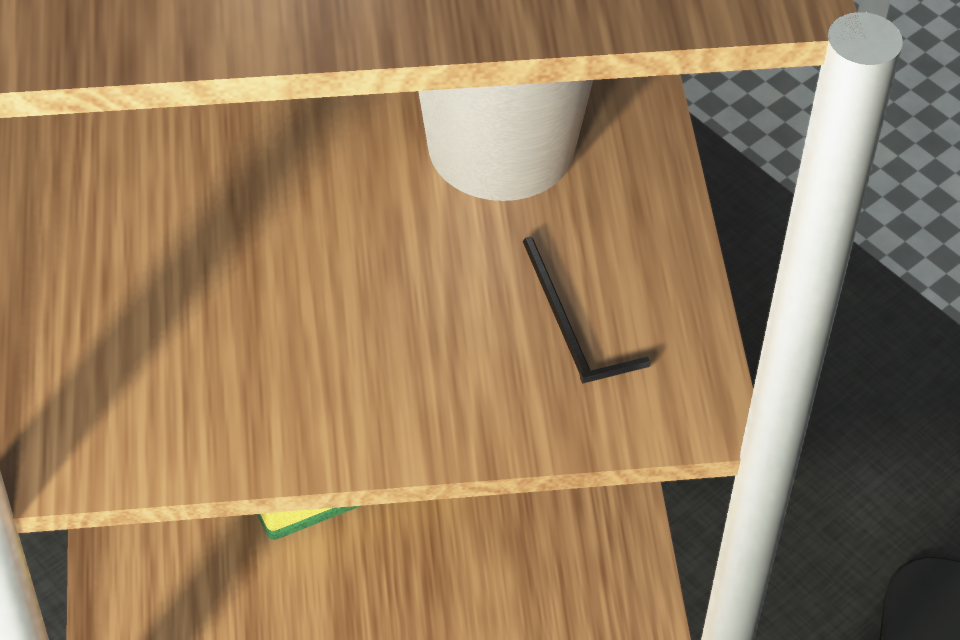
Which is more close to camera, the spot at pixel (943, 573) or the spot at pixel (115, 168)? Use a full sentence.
Comparing the spot at pixel (943, 573) with the spot at pixel (115, 168), the nearer to the camera is the spot at pixel (115, 168).
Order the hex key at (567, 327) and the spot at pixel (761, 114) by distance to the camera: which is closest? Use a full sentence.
For the hex key at (567, 327) versus the spot at pixel (761, 114), closer to the camera is the hex key at (567, 327).
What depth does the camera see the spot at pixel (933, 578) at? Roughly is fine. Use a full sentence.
Along the camera's viewing axis, the spot at pixel (933, 578) is 1059 millimeters out.
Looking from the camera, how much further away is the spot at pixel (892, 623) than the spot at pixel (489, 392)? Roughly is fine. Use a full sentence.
The depth gap between the spot at pixel (489, 392) and the farther spot at pixel (892, 623) is 369 millimeters.
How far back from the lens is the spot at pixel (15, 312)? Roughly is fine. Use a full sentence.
The camera depth at the spot at pixel (15, 312) is 690 millimeters.
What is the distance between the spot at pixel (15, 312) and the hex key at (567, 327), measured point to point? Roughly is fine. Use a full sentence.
The segment joining the spot at pixel (15, 312) and the hex key at (567, 327) has a length of 181 millimeters.
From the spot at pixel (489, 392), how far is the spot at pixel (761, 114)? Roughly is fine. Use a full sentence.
The actual distance between the spot at pixel (489, 392) and the spot at pixel (761, 114) is close to 1824 millimeters.
